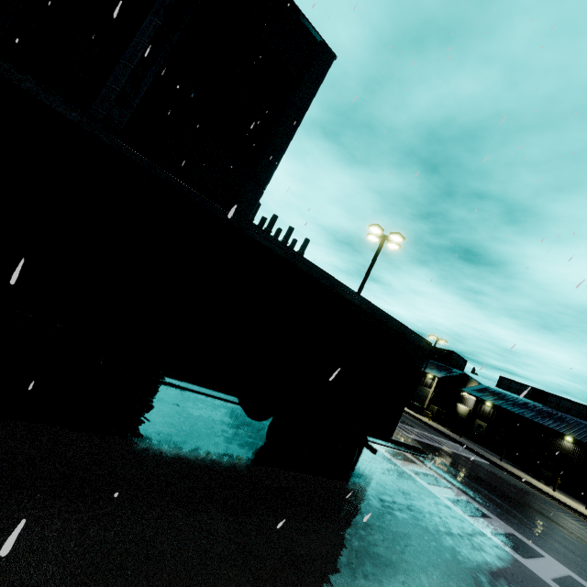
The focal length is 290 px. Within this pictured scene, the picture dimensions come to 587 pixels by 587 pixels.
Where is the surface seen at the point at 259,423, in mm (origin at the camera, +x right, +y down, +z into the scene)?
(-936, 3532, 7988)

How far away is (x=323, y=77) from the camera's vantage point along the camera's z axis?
13.8m

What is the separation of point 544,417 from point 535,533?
34.2 m

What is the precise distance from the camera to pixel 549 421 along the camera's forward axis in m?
35.0

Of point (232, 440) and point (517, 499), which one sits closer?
point (232, 440)

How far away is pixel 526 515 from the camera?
41.4 feet

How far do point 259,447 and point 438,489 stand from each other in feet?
24.8

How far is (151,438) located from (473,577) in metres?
6.53

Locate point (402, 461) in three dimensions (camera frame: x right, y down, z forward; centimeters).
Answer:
(420, 650, 1134)

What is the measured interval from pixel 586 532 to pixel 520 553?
13.3 meters

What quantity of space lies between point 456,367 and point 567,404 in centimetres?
1406

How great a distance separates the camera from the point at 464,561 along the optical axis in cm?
599

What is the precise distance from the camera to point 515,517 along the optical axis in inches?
449

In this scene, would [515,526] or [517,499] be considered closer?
[515,526]

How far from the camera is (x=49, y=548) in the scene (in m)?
2.59

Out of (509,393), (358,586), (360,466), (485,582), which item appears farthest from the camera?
(509,393)

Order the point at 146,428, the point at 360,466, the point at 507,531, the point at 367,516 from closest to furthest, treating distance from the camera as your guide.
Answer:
1. the point at 367,516
2. the point at 146,428
3. the point at 360,466
4. the point at 507,531

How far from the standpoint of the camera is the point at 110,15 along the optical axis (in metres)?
9.77

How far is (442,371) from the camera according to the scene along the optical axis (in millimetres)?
42125

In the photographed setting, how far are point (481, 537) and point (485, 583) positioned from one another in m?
2.76

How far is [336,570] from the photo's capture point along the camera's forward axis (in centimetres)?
401

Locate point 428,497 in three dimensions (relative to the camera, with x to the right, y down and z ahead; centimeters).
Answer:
(404, 610, 877)

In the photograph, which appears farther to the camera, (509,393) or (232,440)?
(509,393)
